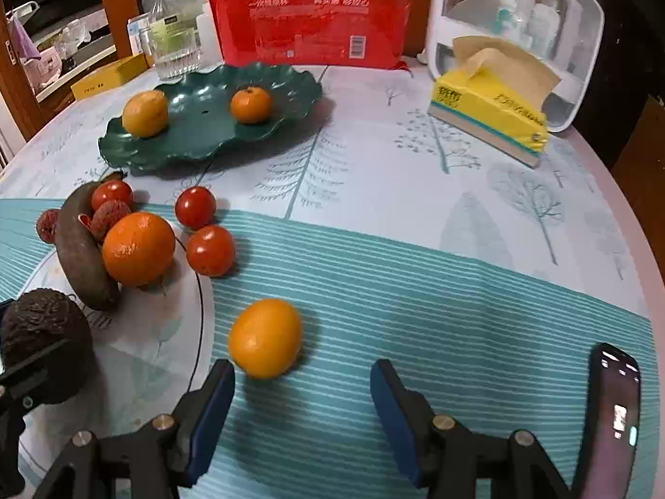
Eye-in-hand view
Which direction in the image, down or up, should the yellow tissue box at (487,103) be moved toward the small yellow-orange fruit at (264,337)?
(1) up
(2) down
2
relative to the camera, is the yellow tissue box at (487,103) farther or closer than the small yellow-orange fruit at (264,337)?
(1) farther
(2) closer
1
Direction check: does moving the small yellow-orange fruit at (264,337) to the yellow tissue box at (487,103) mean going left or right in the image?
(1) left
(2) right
2
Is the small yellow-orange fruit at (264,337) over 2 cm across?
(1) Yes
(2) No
1
